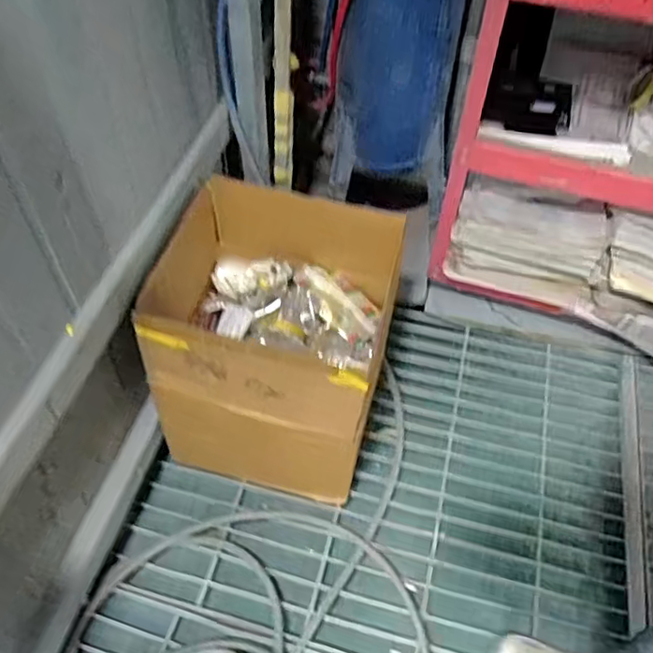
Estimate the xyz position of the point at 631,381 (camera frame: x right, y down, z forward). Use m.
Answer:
(0.654, 0.117, 1.317)

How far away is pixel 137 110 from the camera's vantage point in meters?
0.933

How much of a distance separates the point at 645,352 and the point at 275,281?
0.812 metres

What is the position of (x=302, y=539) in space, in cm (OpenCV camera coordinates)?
(-4.3, 38.0, 109.8)

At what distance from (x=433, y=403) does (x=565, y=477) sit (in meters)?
0.291

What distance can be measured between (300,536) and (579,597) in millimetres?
490

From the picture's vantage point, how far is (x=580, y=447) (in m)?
1.236

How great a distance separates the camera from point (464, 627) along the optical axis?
3.377ft

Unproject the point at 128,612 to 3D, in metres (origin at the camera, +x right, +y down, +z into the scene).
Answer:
(-0.331, 0.478, 1.029)

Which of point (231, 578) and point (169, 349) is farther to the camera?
point (231, 578)

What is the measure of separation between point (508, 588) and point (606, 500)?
272 millimetres

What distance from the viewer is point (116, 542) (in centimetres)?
106.9

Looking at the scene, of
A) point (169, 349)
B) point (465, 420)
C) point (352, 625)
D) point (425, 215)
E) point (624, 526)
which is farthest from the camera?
point (425, 215)

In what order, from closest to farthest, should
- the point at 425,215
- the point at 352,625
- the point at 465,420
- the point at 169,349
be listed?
the point at 169,349
the point at 352,625
the point at 465,420
the point at 425,215

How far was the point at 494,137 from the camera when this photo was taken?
106.6cm

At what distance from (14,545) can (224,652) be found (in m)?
0.399

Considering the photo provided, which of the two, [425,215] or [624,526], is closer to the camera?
[624,526]

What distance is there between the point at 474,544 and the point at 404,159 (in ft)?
2.532

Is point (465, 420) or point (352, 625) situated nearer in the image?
point (352, 625)

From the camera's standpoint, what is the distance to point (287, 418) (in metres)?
0.928

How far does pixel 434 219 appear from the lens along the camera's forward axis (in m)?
1.401

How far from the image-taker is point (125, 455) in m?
1.030

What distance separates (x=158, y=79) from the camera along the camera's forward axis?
37.28 inches
